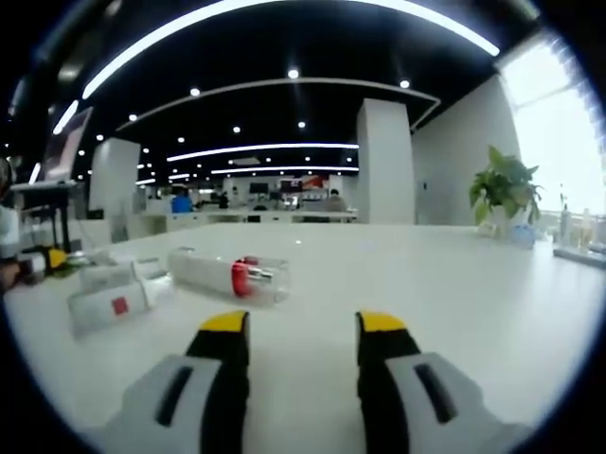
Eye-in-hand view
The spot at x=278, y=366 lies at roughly 0.10 m from the camera.
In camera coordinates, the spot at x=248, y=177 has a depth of 4.74 m.
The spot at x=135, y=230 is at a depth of 2.49 m.
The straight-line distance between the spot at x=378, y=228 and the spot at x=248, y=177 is 4.43 m.
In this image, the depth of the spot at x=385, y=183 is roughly 2.48 m.
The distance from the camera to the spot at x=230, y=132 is 4.07 m.
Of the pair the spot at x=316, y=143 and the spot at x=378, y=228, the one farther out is the spot at x=316, y=143.
